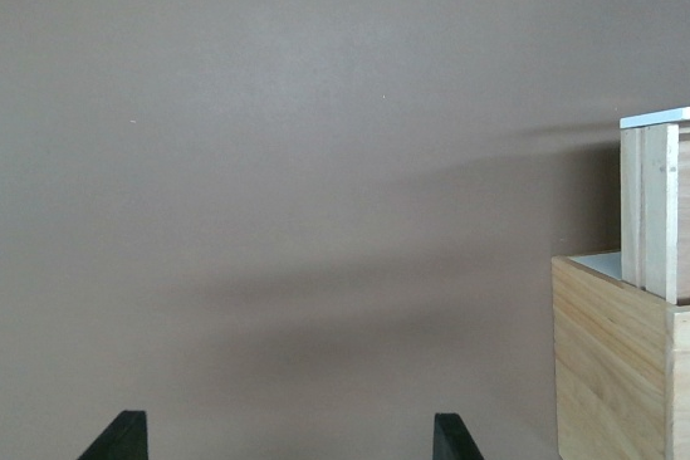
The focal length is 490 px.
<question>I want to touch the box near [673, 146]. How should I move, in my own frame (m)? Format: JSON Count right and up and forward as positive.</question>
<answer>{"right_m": 0.275, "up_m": 0.114, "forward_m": 0.213}</answer>
